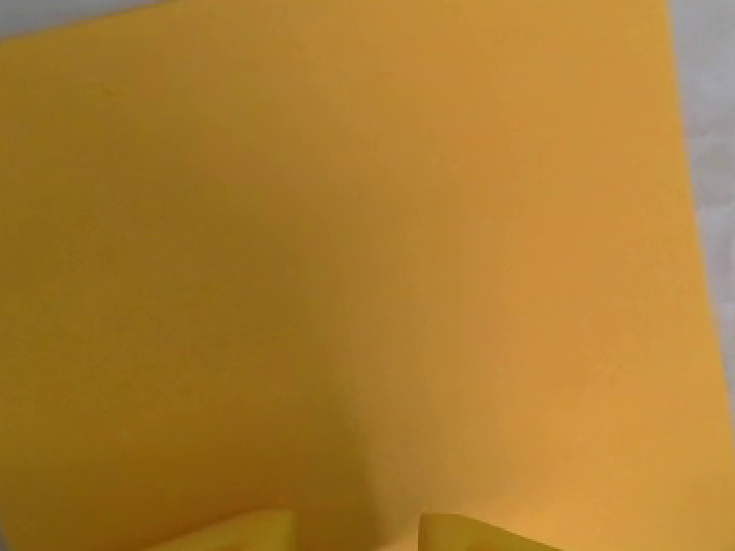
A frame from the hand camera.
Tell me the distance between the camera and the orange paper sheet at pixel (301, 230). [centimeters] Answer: 8.9 centimeters
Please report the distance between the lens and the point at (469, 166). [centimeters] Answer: 9.7 centimeters
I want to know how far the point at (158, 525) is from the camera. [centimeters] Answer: 8.8 centimeters
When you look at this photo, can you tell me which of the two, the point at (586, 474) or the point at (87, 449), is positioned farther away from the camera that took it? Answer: the point at (586, 474)
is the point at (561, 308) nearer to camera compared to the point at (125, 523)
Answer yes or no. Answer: no
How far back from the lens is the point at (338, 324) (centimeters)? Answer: 9.3 centimeters
